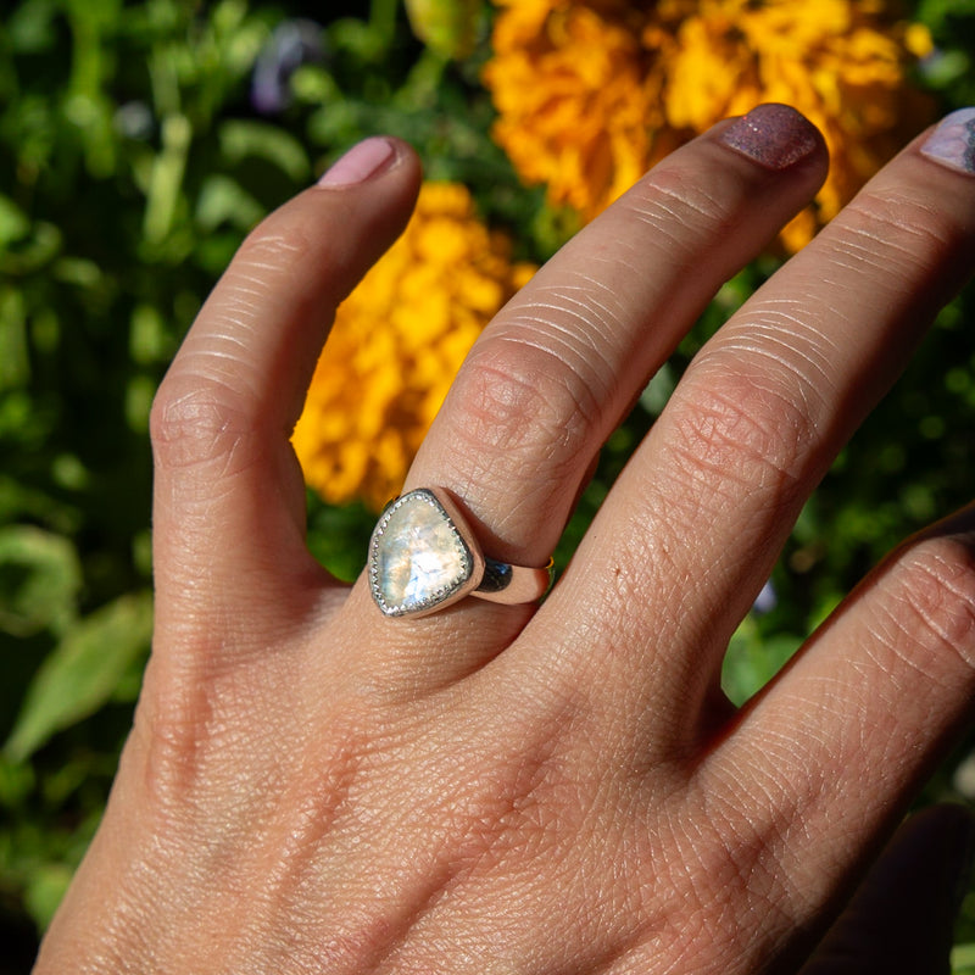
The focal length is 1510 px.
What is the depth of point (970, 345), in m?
0.244
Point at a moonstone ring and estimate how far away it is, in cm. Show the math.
Location: (439, 561)
Opposite edges: (373, 539), (544, 592)
Size in pixels = √((544 - 373)² + (592 - 539)²) = 179 px
True size ≈ 2.0 cm
Depth = focal length · true size / size in pixels = 1510 · 2.0 / 179 = 16.9 cm
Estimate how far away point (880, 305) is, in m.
0.167
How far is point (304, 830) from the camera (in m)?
0.180
